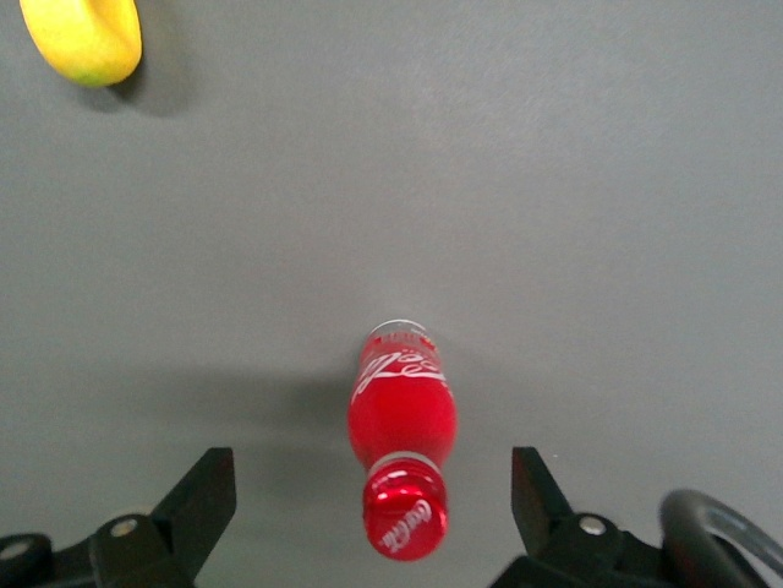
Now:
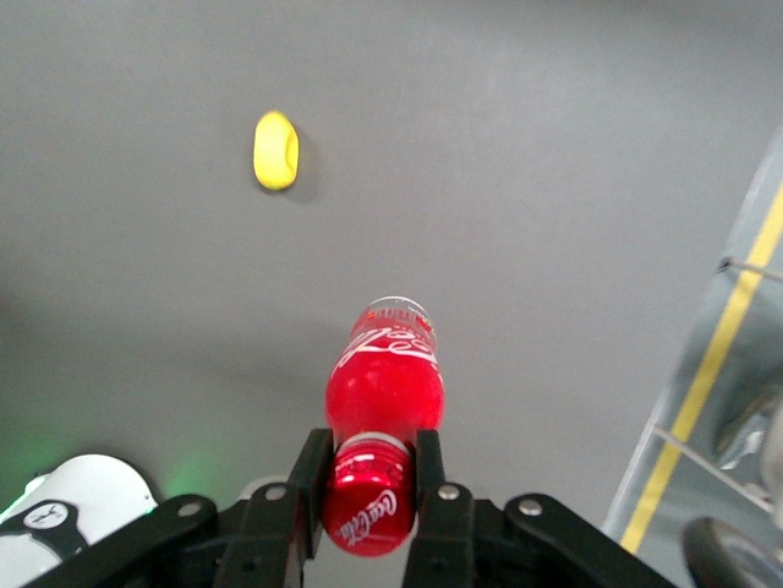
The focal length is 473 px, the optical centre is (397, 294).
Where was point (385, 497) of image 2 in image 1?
moved
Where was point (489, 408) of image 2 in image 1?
[603, 413]
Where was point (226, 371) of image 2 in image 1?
[109, 449]
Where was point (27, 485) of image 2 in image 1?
out of view
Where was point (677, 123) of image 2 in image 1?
out of view
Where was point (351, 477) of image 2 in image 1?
moved
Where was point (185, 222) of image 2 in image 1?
out of view
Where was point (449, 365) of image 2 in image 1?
[514, 351]
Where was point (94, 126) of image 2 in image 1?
out of view
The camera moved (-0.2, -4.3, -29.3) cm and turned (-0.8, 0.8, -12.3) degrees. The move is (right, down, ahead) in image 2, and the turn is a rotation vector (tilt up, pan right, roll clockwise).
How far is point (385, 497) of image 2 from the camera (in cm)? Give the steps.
In image 1: it moved, so can't triangulate
Depth ≈ 12.2 cm
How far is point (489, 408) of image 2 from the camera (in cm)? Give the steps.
In image 1: (603, 413)
Lens distortion: small
Without the rotation = (603, 413) rotated by (0.8, -0.8, 12.3) degrees = (565, 445)
Shift in x = 565 − 489 = 76 px
Pixels from centre = 565 − 397 = 168 px
Depth = (focal length × move right − pixels from centre × move ahead) / shift = (473 × (-0.2) − 168 × (-29.3)) / 76 = (-94.6 − (-4922.4)) / 76 = 4827.8 / 76 = 63.5 cm
